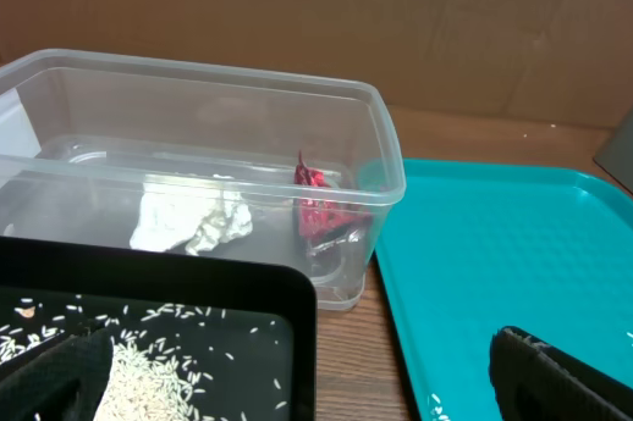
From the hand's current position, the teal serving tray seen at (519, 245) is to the right.
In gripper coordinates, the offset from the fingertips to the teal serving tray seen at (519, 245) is 0.204 m to the right, 0.128 m down and 0.245 m forward.
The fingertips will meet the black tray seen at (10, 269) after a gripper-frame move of 0.198 m to the left, 0.086 m down and 0.148 m forward.
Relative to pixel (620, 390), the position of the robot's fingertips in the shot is higher.
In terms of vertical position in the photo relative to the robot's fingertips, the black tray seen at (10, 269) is further up.
